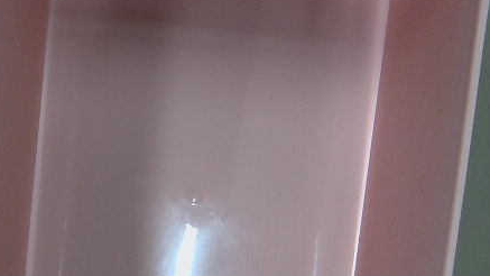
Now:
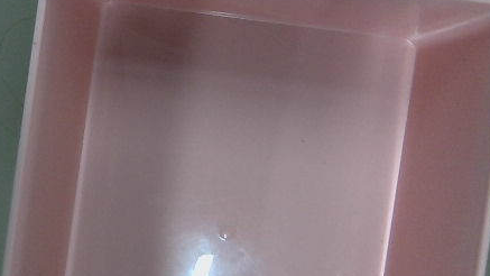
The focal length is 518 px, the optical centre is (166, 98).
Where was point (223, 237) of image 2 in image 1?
[192, 201]
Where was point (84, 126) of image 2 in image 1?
[42, 91]
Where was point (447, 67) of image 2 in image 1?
[421, 11]
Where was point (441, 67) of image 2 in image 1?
[414, 12]
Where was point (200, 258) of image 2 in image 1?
[168, 225]
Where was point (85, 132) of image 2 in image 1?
[44, 98]
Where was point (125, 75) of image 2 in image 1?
[83, 36]
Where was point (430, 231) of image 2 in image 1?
[405, 185]
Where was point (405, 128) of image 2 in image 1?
[379, 80]
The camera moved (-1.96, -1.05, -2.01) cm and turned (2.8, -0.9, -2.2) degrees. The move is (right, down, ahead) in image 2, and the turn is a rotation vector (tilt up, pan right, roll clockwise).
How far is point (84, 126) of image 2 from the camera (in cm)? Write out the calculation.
In image 1: (42, 91)
Lens distortion: small
Corrected for the turn = (42, 91) rotated by (-2.8, 0.9, 2.2) degrees = (50, 112)
Disparity in x = 50 - 84 = -34 px
Pixels from centre = 50 - 166 = -116 px
Depth = (focal length * move right - pixels from centre * move ahead) / disparity = (518 * (-1.96) - (-116) * (-2.01)) / (-34) = (-1015.28 - 233.16) / (-34) = -1248.44 / (-34) = 36.7 cm
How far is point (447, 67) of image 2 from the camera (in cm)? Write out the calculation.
In image 1: (421, 11)
Lens distortion: small
Corrected for the turn = (421, 11) rotated by (-2.8, 0.9, 2.2) degrees = (432, 46)
Disparity in y = 46 - 67 = -21 px
Pixels from centre = 46 - 98 = -52 px
Depth = (focal length * move down - pixels from centre * move ahead) / disparity = (518 * (-1.05) - (-52) * (-2.01)) / (-21) = (-543.9 - 104.52) / (-21) = -648.42 / (-21) = 30.9 cm
